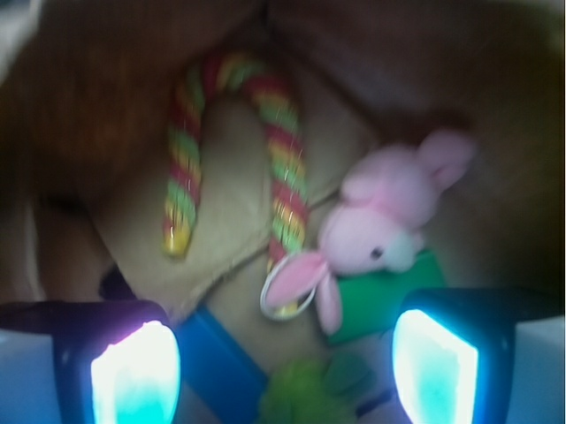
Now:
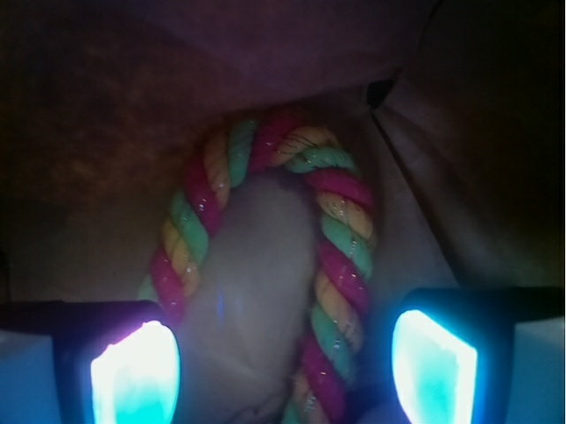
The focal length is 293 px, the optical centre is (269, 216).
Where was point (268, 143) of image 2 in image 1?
[210, 77]
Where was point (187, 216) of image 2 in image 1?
[180, 138]
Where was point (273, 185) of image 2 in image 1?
[226, 105]
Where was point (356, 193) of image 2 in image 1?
[273, 87]
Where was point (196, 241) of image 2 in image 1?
[190, 151]
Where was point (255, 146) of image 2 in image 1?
[203, 82]
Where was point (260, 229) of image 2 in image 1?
[227, 134]
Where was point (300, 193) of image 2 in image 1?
[244, 104]
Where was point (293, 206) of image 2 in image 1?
[243, 113]
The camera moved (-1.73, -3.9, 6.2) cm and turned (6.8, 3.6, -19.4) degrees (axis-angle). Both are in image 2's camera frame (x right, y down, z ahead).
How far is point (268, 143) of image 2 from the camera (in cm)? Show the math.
Same point in image 1: (210, 77)
Lens distortion: small
Corrected for the turn = (210, 77) rotated by (-6.8, -3.6, 19.4) degrees = (237, 102)
Parallax in y = 102 - 143 = -41 px
Pixels from centre = 102 - 216 = -114 px
Depth = (focal length × move down - pixels from centre × move ahead) / parallax = (293 × (-3.9) - (-114) × 6.2) / (-41) = (-1142.7 - (-706.8)) / (-41) = -435.9 / (-41) = 10.6 cm
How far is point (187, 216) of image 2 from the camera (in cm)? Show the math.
Same point in image 1: (180, 138)
Lens distortion: small
Corrected for the turn = (180, 138) rotated by (-6.8, -3.6, 19.4) degrees = (188, 145)
Parallax in y = 145 - 216 = -71 px
Pixels from centre = 145 - 216 = -71 px
Depth = (focal length × move down - pixels from centre × move ahead) / parallax = (293 × (-3.9) - (-71) × 6.2) / (-71) = (-1142.7 - (-440.2)) / (-71) = -702.5 / (-71) = 9.9 cm
